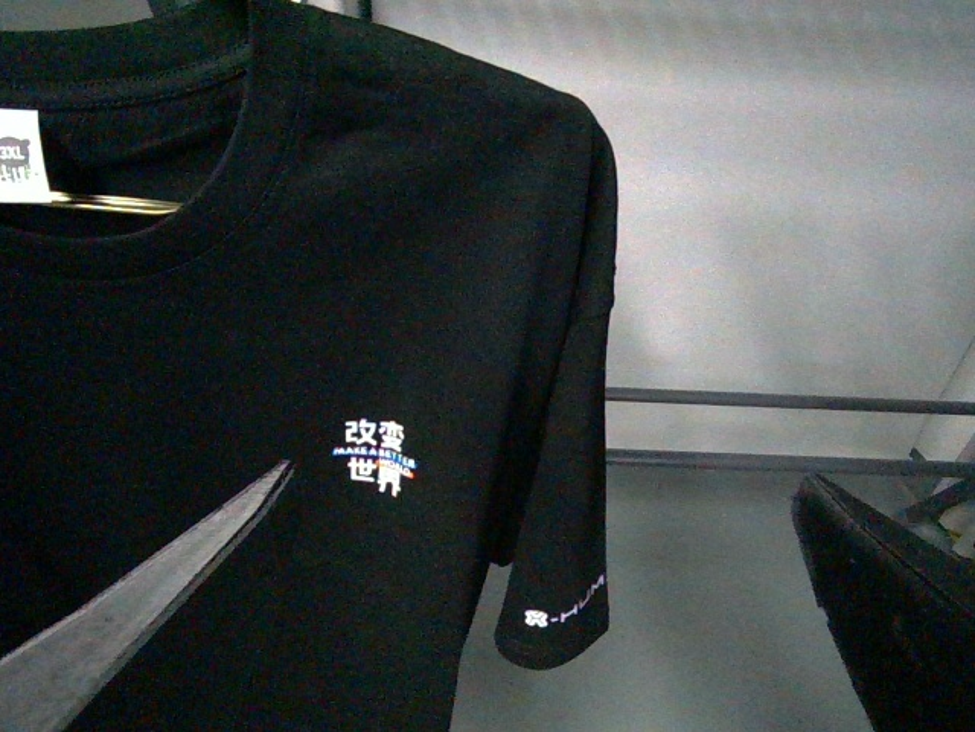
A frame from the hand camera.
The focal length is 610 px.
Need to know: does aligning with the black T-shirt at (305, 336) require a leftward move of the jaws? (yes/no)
yes
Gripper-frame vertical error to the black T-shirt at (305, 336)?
6 centimetres down.
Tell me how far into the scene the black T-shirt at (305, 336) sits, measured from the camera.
29 centimetres.
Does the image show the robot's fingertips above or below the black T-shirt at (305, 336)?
Below.
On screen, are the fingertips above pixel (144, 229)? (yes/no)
No.
